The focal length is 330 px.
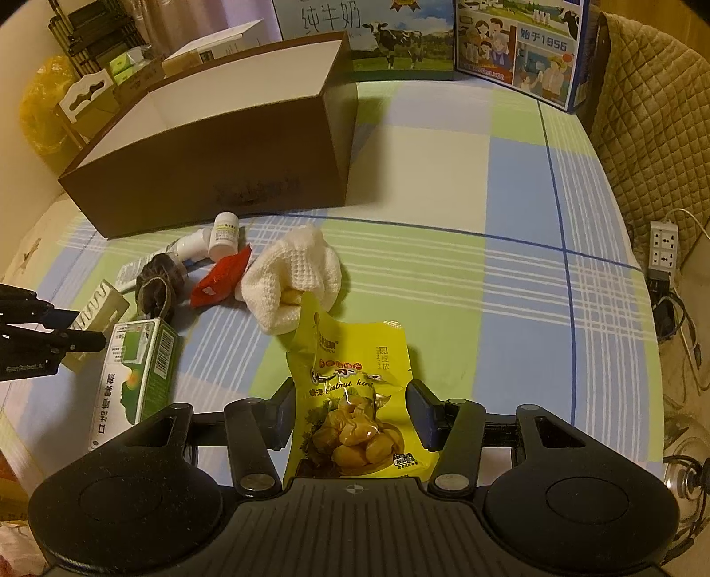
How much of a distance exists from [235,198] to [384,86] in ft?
1.106

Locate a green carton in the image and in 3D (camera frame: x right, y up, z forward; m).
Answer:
(137,368), at (-0.164, -0.046, 0.210)

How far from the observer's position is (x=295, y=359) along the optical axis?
0.136m

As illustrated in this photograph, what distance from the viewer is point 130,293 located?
29.7 cm

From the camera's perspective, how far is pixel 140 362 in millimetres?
212

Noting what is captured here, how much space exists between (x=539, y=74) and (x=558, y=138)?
13.7 cm

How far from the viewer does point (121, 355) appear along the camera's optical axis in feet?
0.716

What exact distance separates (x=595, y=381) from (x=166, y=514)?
0.832 feet

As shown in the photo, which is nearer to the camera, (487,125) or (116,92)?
(487,125)

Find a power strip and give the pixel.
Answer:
(663, 247)

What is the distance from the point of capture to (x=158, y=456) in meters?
0.059

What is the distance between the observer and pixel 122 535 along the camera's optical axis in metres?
0.035

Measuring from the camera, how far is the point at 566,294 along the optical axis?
228 mm

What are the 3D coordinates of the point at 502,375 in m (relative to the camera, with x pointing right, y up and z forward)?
(0.101, -0.046, 0.205)

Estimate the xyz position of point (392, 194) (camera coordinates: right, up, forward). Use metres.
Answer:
(0.038, 0.111, 0.310)

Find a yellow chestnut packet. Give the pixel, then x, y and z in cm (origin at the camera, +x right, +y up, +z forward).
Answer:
[350,399], at (-0.1, -3.8, 13.3)

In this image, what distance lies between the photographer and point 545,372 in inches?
7.90

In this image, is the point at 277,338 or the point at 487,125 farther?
the point at 487,125

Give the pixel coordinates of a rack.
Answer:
[97,58]

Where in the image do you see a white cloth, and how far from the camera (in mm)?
[292,275], 218 mm

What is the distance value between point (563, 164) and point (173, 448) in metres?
0.431

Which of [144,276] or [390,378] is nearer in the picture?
[390,378]

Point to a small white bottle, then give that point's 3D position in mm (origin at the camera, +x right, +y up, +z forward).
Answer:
(223, 235), at (-118, 66, 280)
